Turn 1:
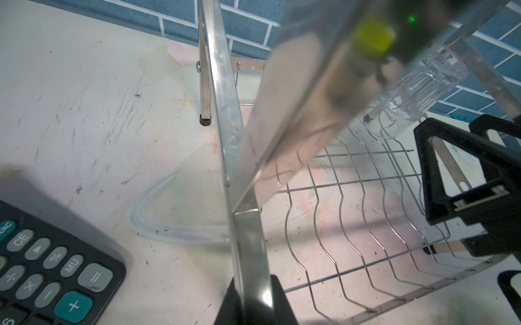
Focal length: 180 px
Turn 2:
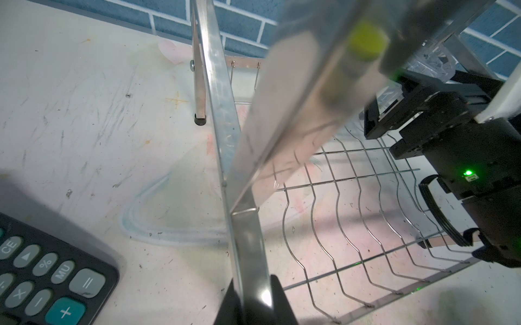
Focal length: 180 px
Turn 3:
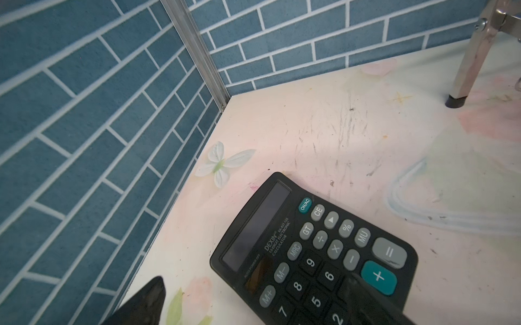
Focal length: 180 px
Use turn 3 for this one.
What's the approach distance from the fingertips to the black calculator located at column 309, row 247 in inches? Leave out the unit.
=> 2.5
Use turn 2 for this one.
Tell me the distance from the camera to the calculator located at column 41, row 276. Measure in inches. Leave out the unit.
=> 5.8
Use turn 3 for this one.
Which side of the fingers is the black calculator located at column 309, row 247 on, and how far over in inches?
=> 2.1 to the right
